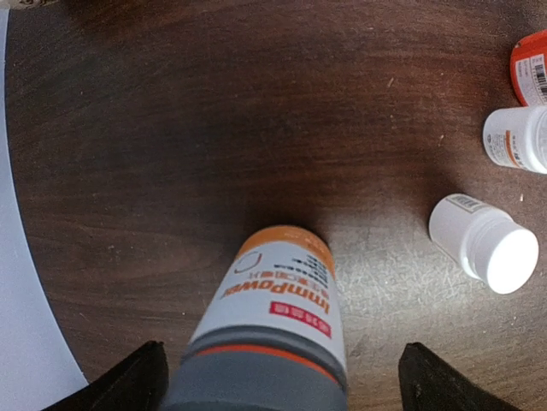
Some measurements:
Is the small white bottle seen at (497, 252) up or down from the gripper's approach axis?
Up
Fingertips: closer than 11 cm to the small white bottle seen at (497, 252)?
Yes
